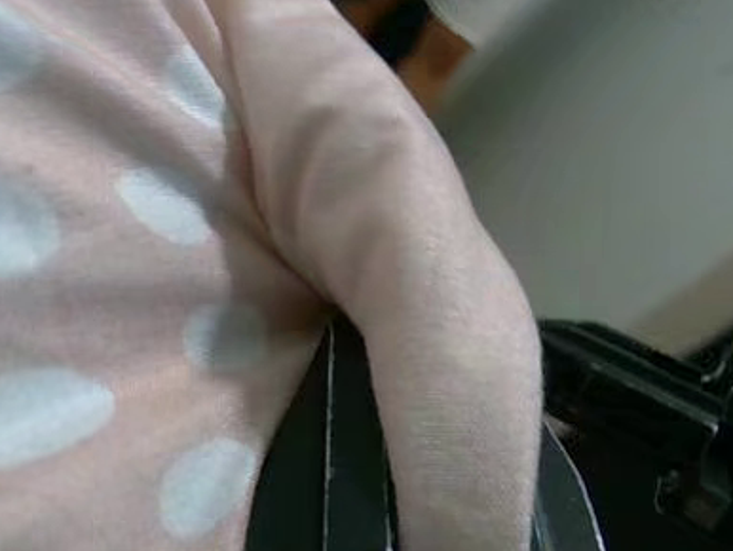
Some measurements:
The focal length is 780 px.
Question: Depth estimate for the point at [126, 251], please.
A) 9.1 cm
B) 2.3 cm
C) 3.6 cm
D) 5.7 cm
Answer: A

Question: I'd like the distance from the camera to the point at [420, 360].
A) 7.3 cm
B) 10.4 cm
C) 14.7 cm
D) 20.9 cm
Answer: A

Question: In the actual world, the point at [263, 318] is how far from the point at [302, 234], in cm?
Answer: 1.3 cm

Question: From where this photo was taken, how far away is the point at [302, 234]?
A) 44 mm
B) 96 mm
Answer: B

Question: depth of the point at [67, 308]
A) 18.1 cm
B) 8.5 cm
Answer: B

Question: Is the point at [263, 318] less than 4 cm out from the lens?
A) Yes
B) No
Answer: B

